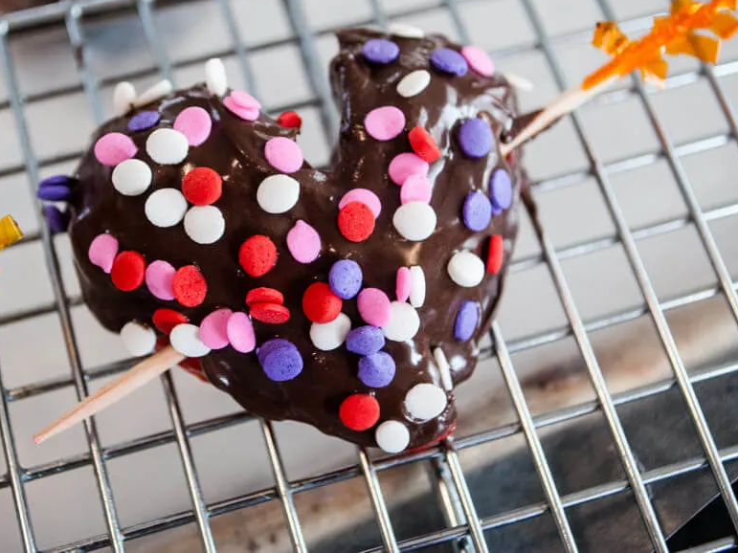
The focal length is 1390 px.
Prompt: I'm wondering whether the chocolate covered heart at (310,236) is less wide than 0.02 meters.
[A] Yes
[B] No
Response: B

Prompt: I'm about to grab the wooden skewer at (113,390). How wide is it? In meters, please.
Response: 0.002 meters.

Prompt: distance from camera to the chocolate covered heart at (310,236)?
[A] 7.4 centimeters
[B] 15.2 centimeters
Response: B

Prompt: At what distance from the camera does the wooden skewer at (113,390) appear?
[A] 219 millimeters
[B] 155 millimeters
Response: B

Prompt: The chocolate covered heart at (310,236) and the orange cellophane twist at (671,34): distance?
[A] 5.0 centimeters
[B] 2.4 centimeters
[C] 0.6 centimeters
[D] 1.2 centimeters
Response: A

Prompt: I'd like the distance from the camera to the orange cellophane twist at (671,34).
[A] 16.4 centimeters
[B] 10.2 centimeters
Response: A

